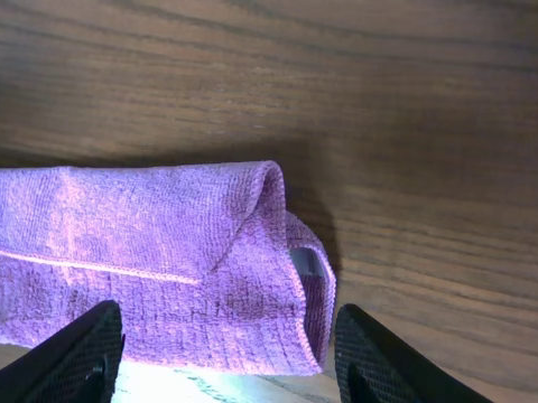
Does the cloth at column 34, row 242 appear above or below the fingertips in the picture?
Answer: above
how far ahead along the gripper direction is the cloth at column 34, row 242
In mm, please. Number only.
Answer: 104
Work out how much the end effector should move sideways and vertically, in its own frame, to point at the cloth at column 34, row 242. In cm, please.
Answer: left: 11.0, down: 3.7
